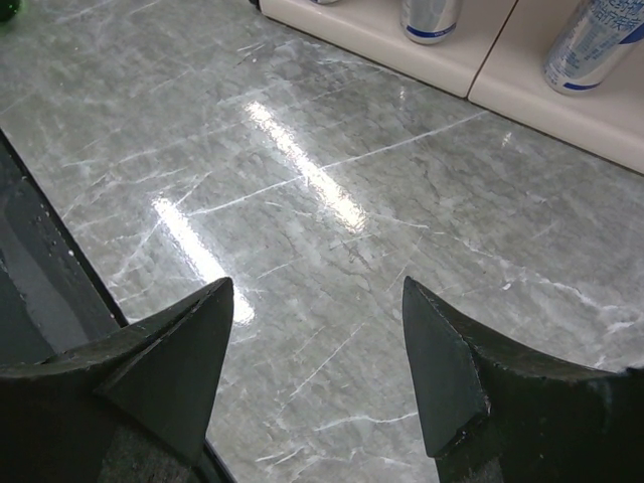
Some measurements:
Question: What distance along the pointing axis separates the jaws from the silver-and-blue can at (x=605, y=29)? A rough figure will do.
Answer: Estimated 20 cm.

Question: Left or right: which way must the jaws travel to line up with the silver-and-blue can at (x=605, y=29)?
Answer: Easy: right.

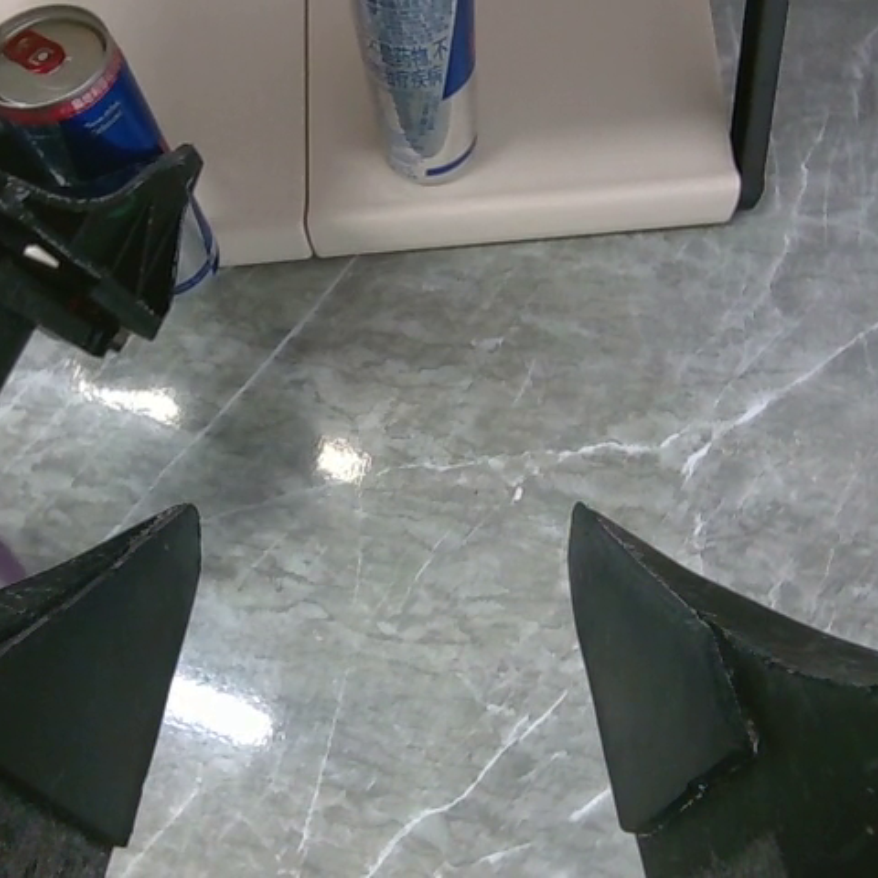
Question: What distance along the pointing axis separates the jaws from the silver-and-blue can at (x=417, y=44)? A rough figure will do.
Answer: Estimated 23 cm.

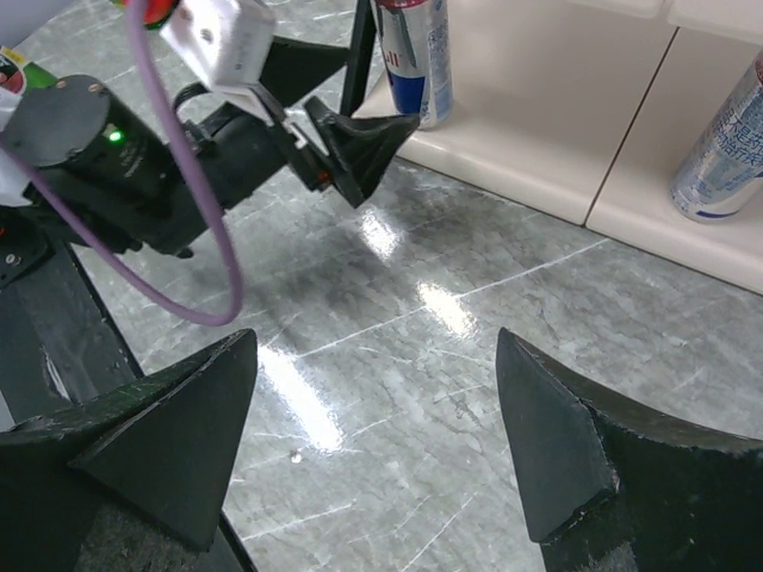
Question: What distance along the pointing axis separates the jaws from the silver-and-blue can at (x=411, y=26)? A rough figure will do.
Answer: Estimated 26 cm.

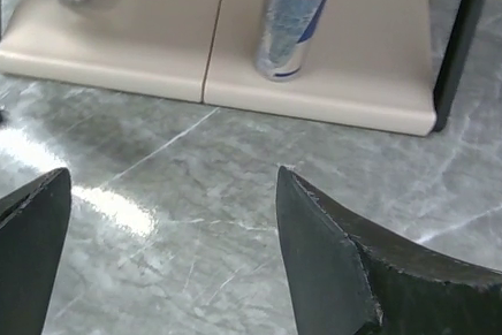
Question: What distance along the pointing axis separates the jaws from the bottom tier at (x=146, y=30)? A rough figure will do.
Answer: Estimated 31 cm.

